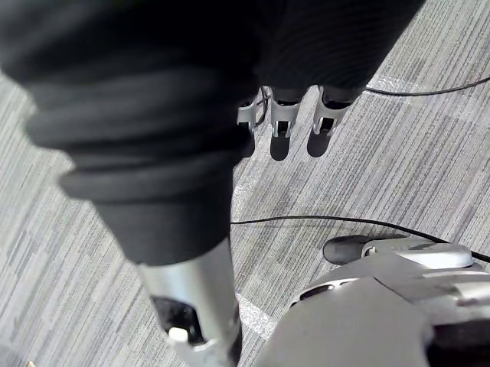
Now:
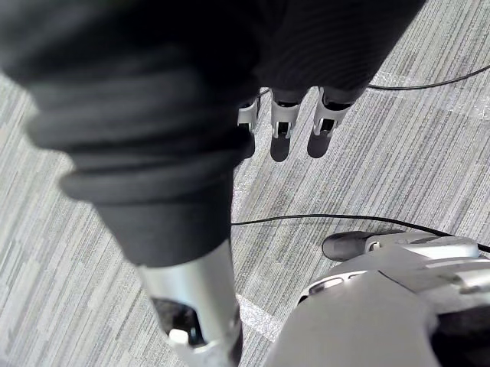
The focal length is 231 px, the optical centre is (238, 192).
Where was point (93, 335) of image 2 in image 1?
[94, 326]
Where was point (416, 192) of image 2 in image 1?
[420, 198]
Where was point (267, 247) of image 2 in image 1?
[268, 247]
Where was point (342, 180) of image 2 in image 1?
[346, 183]
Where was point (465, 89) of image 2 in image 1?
[472, 96]
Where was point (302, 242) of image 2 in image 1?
[303, 244]
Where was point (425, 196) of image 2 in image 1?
[429, 202]
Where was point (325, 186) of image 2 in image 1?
[328, 189]
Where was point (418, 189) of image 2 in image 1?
[422, 196]
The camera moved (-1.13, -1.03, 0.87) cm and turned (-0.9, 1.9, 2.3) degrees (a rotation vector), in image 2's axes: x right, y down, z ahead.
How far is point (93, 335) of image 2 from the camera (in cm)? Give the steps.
In image 1: (94, 326)
Lens distortion: small
With the camera's turn undone = (94, 326) rotated by (0.9, -1.9, -2.3) degrees = (90, 330)
Disparity in y = 330 - 335 = -5 px, too small to triangulate
Estimated depth ≈ 72.3 cm
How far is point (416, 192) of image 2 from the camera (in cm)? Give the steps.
In image 1: (420, 198)
Lens distortion: small
With the camera's turn undone = (420, 198) rotated by (0.9, -1.9, -2.3) degrees = (408, 187)
Disparity in x = 408 - 416 = -8 px, too small to triangulate
Estimated depth ≈ 51.0 cm
